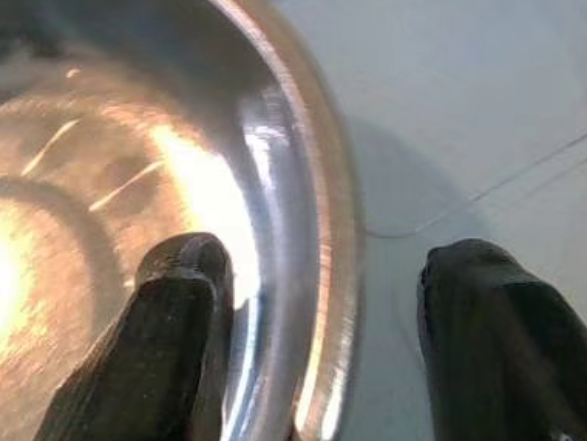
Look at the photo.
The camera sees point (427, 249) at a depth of 11.2 centimeters.
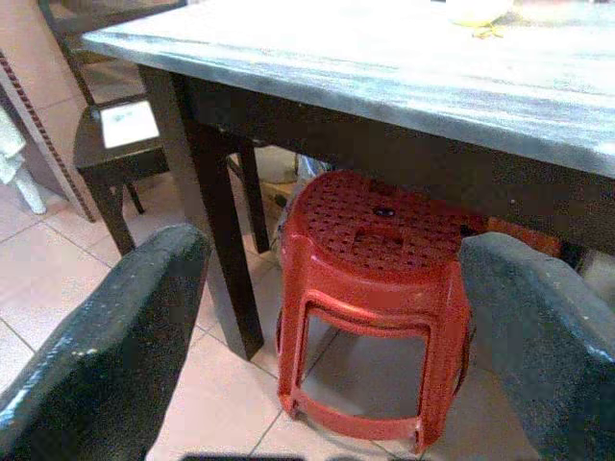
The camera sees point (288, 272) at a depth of 55.9 centimeters.
